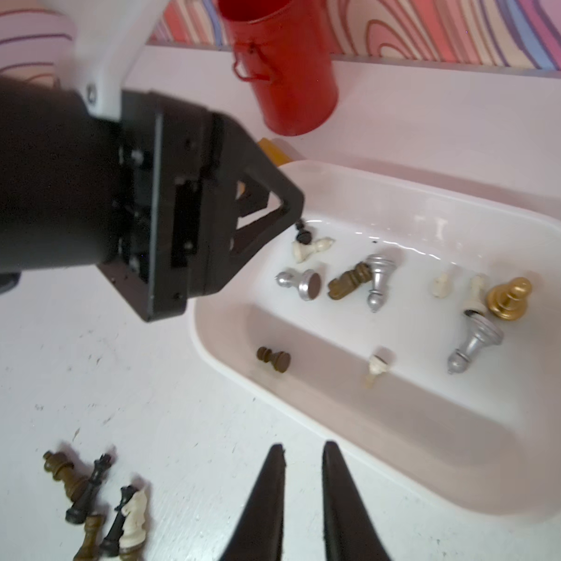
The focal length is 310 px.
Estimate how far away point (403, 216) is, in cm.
25.6
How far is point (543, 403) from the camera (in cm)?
20.9
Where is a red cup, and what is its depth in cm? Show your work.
Location: (281, 57)
Edge pixels: (234, 73), (327, 51)
Span in pixels = sqrt((327 - 234)^2 + (73 - 51)^2) = 96 px
Real span: about 9.8 cm
Depth = focal length * real span / span in pixels = 310 * 9.8 / 96 = 31.6 cm
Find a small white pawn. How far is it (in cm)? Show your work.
Location: (322, 244)
Edge pixels: (293, 252), (329, 248)
Span in pixels = sqrt((329 - 293)^2 + (252 - 248)^2) = 36 px
Real span: about 3.4 cm
Depth = focal length * real span / span in pixels = 310 * 3.4 / 36 = 29.3 cm
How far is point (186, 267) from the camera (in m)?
0.118
